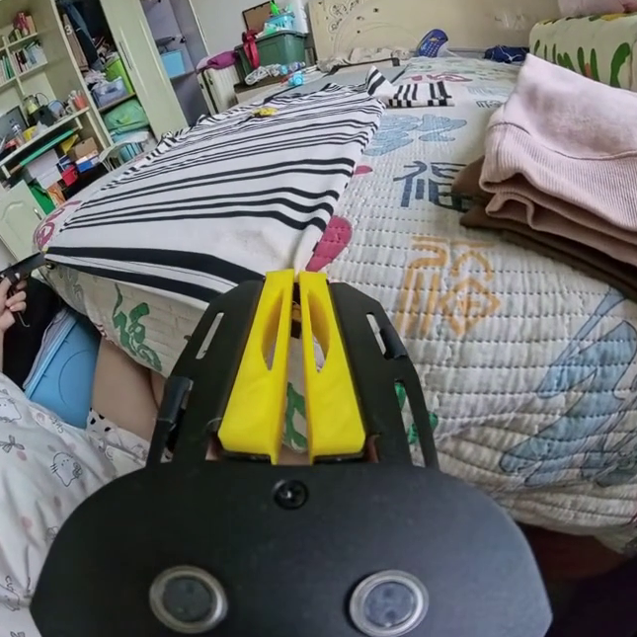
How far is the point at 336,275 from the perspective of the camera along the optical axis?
17.1cm

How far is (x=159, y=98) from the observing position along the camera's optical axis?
1.710 metres

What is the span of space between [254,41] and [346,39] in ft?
2.208

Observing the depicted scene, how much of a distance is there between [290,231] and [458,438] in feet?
0.556

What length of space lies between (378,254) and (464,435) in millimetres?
119

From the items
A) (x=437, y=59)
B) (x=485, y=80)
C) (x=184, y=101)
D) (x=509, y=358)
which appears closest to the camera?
(x=509, y=358)

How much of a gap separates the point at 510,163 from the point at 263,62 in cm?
227.0

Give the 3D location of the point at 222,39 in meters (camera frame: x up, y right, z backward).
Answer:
(2.393, -0.796, -1.550)

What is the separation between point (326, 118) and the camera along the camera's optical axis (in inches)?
13.92

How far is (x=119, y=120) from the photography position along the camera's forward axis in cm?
154.8

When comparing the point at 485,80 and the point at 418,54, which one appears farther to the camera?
the point at 418,54

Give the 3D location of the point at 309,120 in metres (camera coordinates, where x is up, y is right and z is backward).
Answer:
(0.301, -0.009, -0.361)

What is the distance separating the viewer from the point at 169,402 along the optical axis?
0.222ft

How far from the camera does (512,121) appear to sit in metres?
0.143

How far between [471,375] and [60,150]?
9.445 feet

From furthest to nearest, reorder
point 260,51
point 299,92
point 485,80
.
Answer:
1. point 260,51
2. point 299,92
3. point 485,80

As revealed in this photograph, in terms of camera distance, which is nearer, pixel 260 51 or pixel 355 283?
pixel 355 283

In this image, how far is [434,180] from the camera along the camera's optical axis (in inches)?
7.96

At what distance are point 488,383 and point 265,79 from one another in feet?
7.133

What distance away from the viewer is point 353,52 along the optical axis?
125.2 cm

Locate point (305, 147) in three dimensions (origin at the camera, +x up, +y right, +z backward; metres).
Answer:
(0.193, -0.012, -0.280)

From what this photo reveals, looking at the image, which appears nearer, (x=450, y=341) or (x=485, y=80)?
(x=450, y=341)

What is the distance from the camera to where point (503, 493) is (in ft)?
0.432
